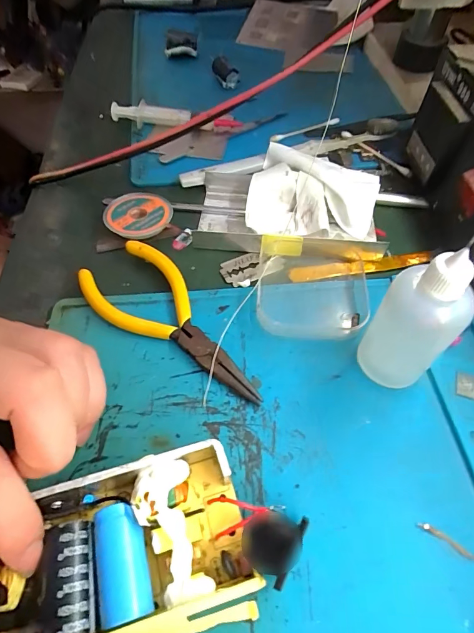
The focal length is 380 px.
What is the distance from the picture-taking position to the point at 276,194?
0.267 m

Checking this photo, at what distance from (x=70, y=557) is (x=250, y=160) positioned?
0.875 feet

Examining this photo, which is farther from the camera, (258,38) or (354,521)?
(258,38)

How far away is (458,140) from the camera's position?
8.80 inches

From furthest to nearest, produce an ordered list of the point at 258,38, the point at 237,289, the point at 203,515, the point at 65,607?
the point at 258,38 → the point at 237,289 → the point at 203,515 → the point at 65,607

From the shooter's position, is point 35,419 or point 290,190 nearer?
point 35,419

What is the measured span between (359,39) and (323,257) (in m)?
0.299

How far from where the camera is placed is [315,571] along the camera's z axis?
0.518 ft

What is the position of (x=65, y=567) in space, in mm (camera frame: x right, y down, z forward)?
(-61, 90, 139)

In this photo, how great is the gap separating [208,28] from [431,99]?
0.355m

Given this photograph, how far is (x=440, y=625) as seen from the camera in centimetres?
14.9

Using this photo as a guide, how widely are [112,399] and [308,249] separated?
0.147m

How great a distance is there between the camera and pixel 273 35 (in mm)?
418

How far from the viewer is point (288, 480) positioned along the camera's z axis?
17.7 cm

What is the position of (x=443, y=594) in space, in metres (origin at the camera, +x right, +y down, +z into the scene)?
(0.082, 0.110, 0.154)

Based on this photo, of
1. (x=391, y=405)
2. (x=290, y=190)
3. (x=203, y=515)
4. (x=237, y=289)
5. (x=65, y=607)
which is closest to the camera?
(x=65, y=607)

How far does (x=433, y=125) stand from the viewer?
24.6cm

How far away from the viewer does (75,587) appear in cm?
13.6

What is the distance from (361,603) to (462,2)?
1.352 ft

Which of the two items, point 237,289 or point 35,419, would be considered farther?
point 237,289

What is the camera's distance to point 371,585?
157 mm

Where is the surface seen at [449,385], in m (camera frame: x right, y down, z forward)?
(0.110, 0.036, 0.200)

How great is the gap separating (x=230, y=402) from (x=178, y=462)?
0.046 m
